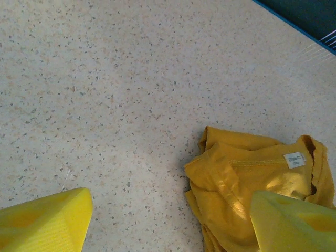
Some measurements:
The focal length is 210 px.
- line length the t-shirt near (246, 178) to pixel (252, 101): 153 millimeters
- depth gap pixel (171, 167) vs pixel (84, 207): 146 millimeters
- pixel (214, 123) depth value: 281 millimeters
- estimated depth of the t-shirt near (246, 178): 222 millimeters
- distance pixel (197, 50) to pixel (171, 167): 183 millimeters
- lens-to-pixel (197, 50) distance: 308 millimeters
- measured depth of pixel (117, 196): 198 millimeters
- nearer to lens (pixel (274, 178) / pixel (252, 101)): pixel (274, 178)
